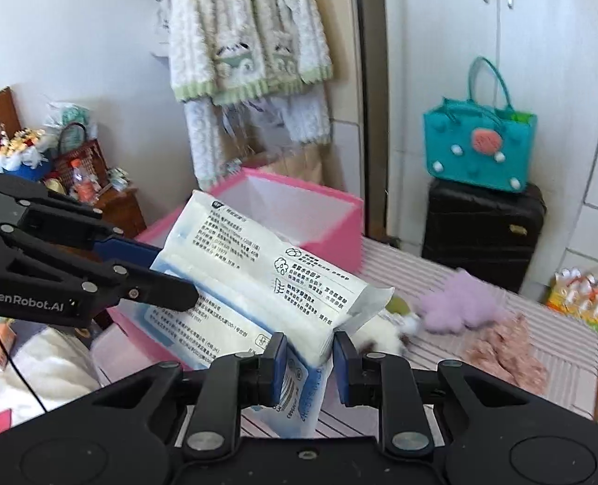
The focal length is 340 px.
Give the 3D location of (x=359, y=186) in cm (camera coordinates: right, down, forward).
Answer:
(26.4, -24.9, 150.6)

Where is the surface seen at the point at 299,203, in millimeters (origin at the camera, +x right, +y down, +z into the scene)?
(1, -56, 496)

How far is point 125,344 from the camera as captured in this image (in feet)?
1.356

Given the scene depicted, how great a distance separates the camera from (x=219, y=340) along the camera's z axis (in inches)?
6.37

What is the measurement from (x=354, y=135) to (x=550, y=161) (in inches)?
30.64

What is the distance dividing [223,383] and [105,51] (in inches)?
63.95

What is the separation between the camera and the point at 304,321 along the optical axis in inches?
5.78

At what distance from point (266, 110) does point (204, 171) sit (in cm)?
52.9

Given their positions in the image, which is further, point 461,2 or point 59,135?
point 59,135

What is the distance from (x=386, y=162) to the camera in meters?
1.381

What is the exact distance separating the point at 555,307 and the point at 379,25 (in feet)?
3.847

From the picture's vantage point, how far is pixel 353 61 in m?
1.181

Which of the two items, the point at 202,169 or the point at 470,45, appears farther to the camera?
the point at 202,169

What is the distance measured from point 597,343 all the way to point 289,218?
1.616 feet

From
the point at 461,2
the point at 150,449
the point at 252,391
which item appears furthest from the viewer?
the point at 461,2

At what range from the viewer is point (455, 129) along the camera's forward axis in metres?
0.830

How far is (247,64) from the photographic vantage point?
99.6cm

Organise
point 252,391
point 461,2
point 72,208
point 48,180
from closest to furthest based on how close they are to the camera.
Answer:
point 252,391
point 72,208
point 461,2
point 48,180

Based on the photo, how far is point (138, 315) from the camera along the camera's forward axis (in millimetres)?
198

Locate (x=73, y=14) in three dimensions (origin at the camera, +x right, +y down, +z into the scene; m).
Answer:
(-0.937, -0.968, 0.975)

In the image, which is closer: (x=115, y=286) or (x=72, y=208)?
(x=115, y=286)

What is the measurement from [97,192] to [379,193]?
115.1 cm

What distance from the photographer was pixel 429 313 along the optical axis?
1.242ft
